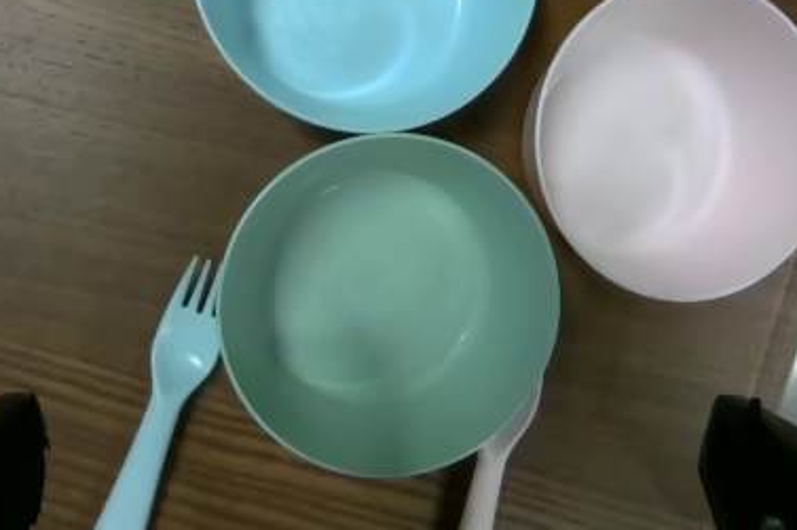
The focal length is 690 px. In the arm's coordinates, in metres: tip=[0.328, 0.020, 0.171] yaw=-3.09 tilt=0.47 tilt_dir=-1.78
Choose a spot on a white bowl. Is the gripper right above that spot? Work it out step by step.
White bowl: pixel (679, 140)
Spot straight below the gripper: (317, 267)
Gap right in the image: about 0.155 m
Gap up in the image: about 0.053 m
Image right, in the arm's axes = (cos(yaw), sin(yaw)) = (cos(-3.09), sin(-3.09)) = (-0.999, -0.052)
Image up, in the arm's axes = (-sin(yaw), cos(yaw)) = (0.052, -0.999)
Move = gap right * image right + gap up * image up = 0.155 * (-0.999, -0.052) + 0.053 * (0.052, -0.999) = (-0.152, -0.061) m
New position = tip + move = (0.328, 0.020) + (-0.152, -0.061) = (0.176, -0.041) m
Length of the move = sqrt((-0.152)^2 + (-0.061)^2) = 0.164 m
Lined up (within 0.02 m)? 0.164 >= 0.02, so no
